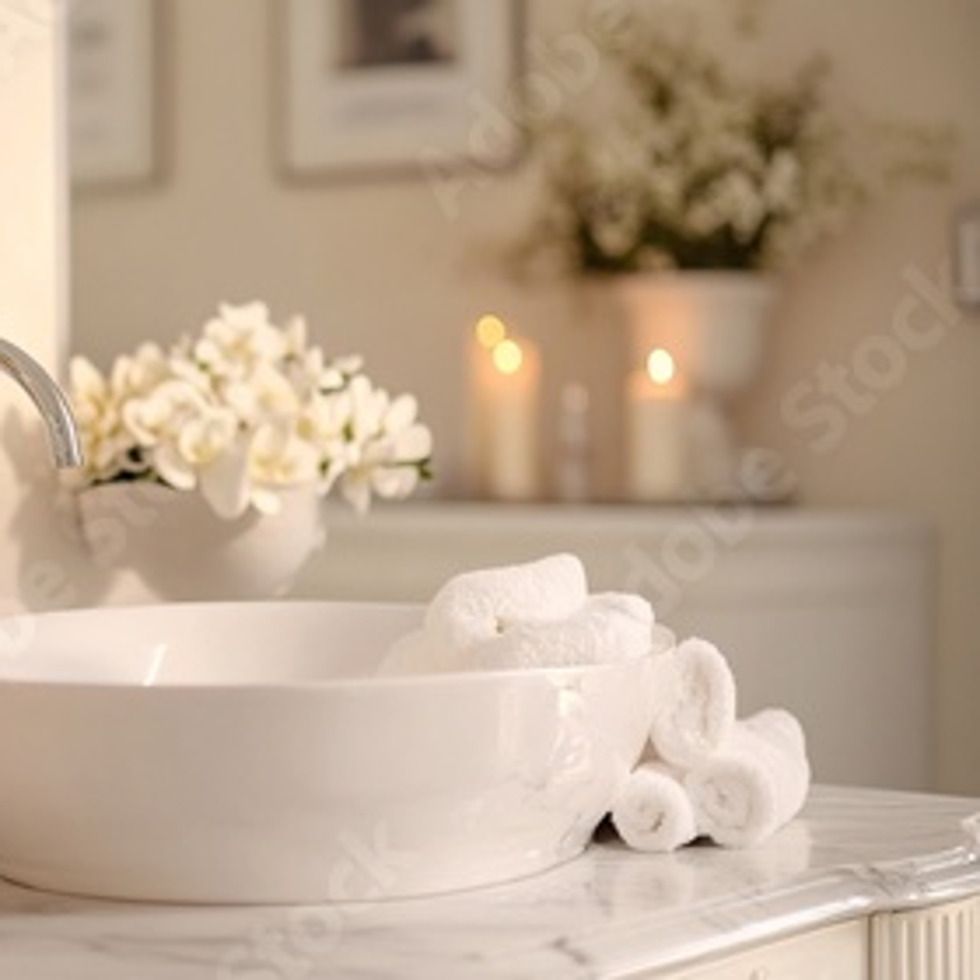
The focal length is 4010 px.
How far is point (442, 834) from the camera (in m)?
2.05
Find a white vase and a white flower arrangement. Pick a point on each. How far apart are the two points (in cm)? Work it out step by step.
White vase: pixel (201, 540), depth ≈ 260.8 cm
White flower arrangement: pixel (246, 418), depth ≈ 258.4 cm
Offset in the image plane ≈ 8.4 cm
Depth offset = 260.8 − 258.4 = 2.4 cm
Distance = √(offset in the image plane² + depth offset²) = √(8.4² + 2.4²) = 8.7 cm
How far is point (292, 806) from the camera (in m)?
2.00
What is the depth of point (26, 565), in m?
2.63
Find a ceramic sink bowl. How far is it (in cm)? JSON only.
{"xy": [250, 750], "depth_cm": 198.6}
